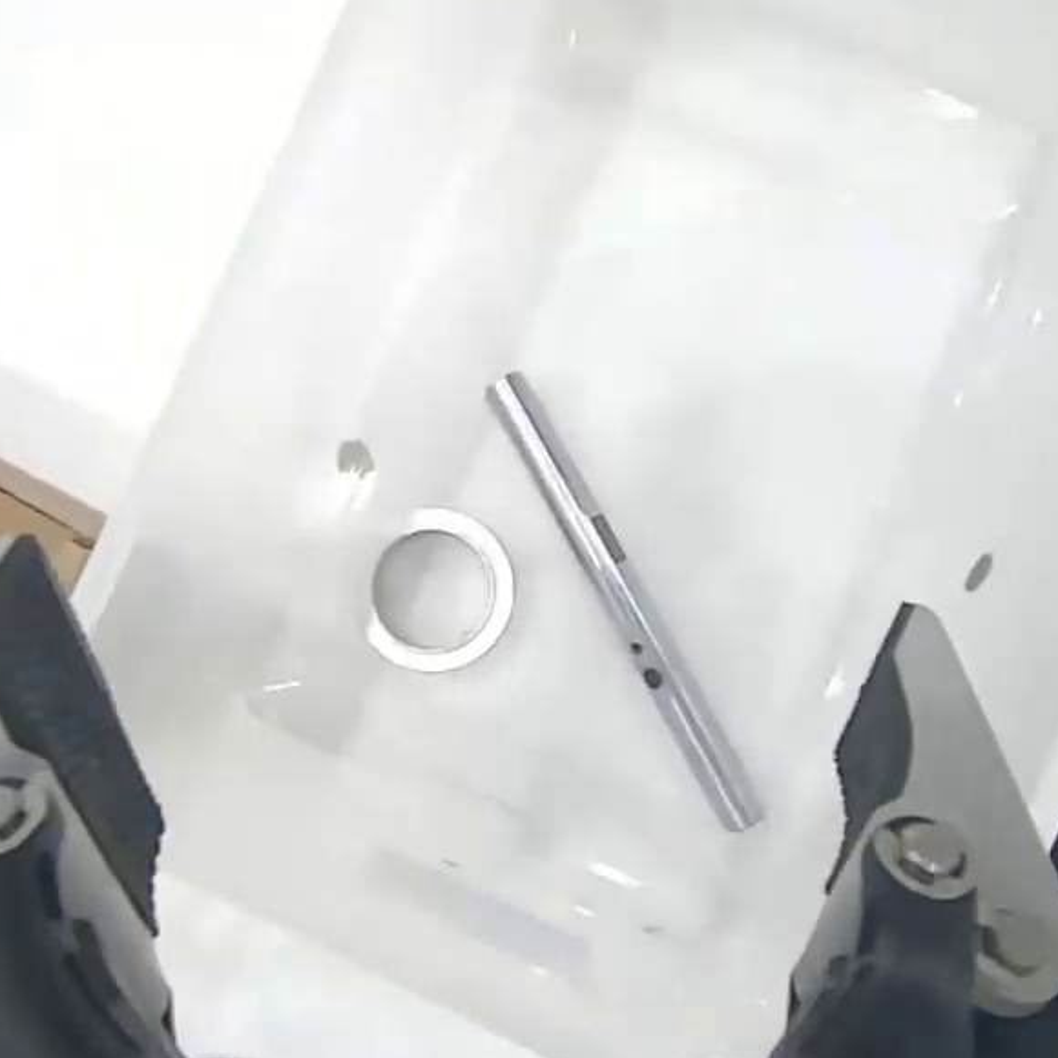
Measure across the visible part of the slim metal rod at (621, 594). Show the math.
True size: about 15.6 cm
Opposite edges: (502, 376), (750, 829)
Size in pixels = sqrt((750 - 502)^2 + (829 - 376)^2) = 516 px
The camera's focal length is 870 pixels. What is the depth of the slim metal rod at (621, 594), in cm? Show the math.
Distance = focal length * true size / size in pixels = 870 * 15.6 / 516 = 26.3 cm
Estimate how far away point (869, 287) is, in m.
0.267
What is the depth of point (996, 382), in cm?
26.1
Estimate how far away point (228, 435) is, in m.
0.272
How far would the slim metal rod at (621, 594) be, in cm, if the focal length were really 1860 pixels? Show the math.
Distance = focal length * true size / size in pixels = 1860 * 15.6 / 516 = 56.2 cm
